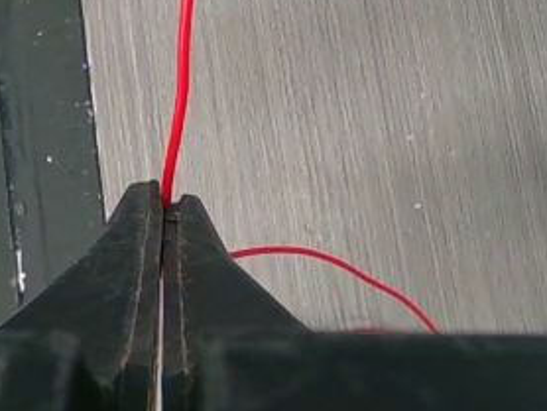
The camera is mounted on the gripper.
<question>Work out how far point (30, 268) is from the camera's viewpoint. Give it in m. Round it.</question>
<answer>The camera is 0.45 m from point (30, 268).</answer>
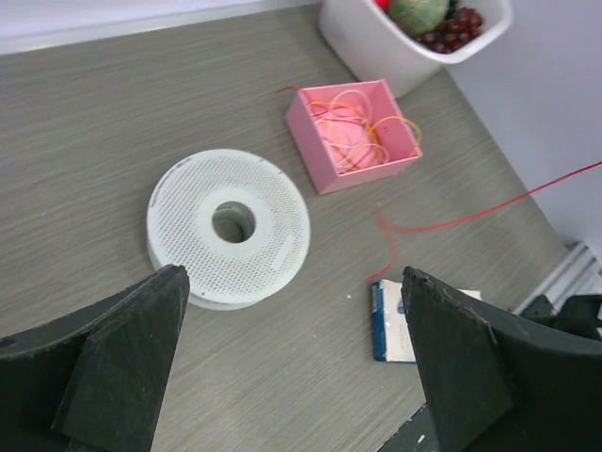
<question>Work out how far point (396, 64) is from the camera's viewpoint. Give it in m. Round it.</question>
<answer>The camera is 0.62 m from point (396, 64).</answer>
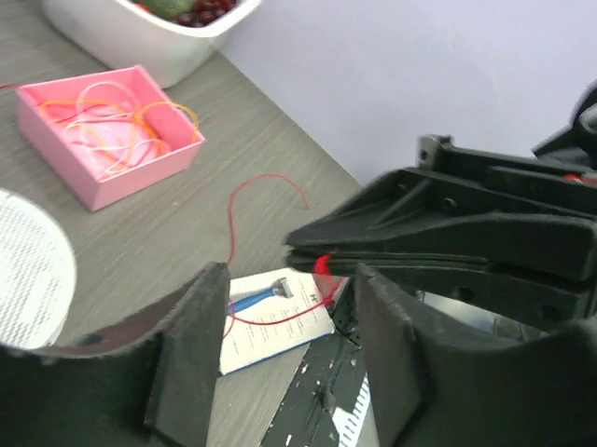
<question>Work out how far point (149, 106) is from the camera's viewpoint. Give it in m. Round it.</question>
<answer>The camera is 0.55 m from point (149, 106).</answer>
